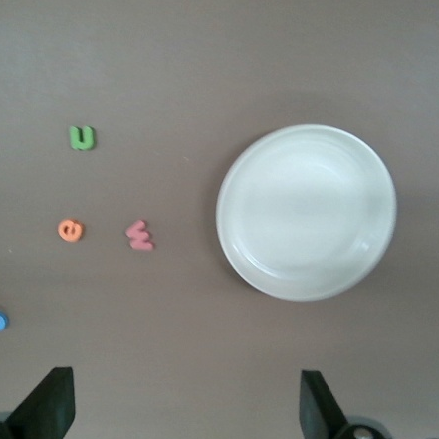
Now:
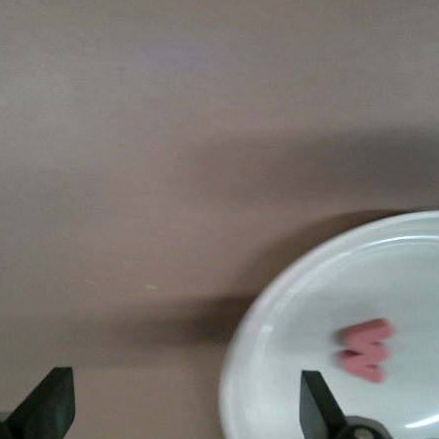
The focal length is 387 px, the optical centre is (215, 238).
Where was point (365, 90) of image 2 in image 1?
[293, 73]
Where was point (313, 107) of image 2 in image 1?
[270, 78]
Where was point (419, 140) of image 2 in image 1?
[316, 98]
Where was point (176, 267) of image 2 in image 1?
[201, 149]
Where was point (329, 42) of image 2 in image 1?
[279, 50]
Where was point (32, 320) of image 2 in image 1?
[124, 172]
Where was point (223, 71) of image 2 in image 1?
[232, 57]
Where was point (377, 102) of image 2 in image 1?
[298, 79]
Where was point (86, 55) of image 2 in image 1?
[172, 43]
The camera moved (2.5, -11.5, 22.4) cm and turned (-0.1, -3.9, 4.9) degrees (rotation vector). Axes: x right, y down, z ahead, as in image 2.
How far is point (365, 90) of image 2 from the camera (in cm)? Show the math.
In image 1: (293, 73)
Lens distortion: small
Without the rotation = (293, 73) rotated by (0.1, 3.9, -4.9) degrees = (306, 62)
Parallax in x = 306 - 365 = -59 px
Pixels from centre = 306 - 215 = 91 px
Depth = (focal length * move right - pixels from centre * move ahead) / parallax = (387 * 2.5 - 91 * 22.4) / (-59) = (967.5 - 2038.4) / (-59) = -1070.9 / (-59) = 18.2 cm
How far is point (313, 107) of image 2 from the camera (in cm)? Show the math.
In image 1: (270, 78)
Lens distortion: small
Without the rotation = (270, 78) rotated by (0.1, 3.9, -4.9) degrees = (283, 70)
Parallax in y = 70 - 107 = -37 px
Pixels from centre = 70 - 238 = -168 px
Depth = (focal length * move down - pixels from centre * move ahead) / parallax = (387 * (-11.5) - (-168) * 22.4) / (-37) = (-4450.5 - (-3763.2)) / (-37) = -687.3 / (-37) = 18.6 cm
